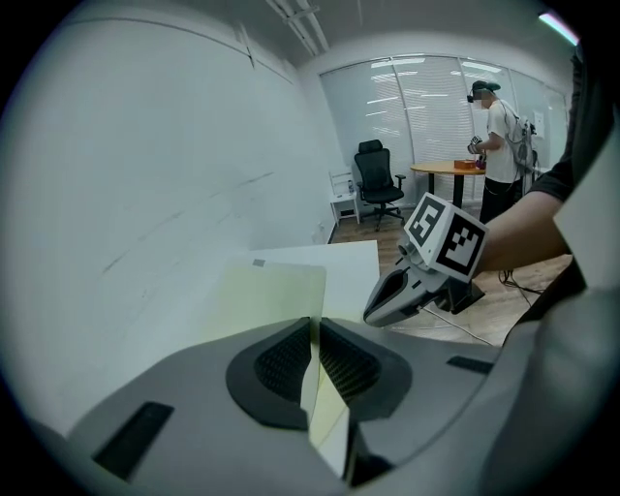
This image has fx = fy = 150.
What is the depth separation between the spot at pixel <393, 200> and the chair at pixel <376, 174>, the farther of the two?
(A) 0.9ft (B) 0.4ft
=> A
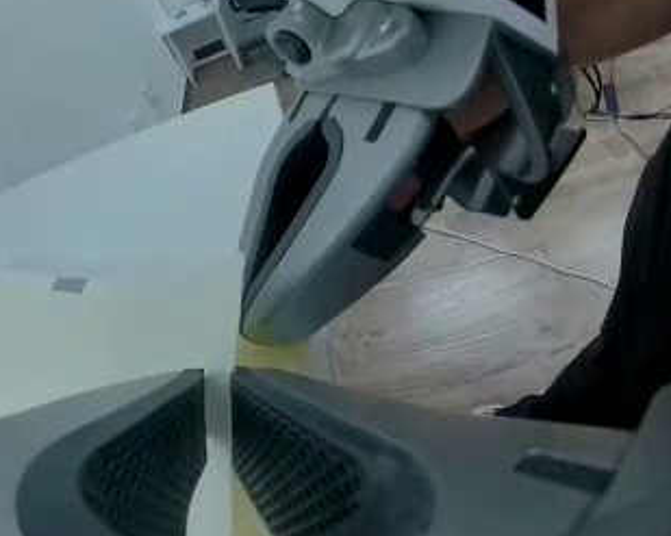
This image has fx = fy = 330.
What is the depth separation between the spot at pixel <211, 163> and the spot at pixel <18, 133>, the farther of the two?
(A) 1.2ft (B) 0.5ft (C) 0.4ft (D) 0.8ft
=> B
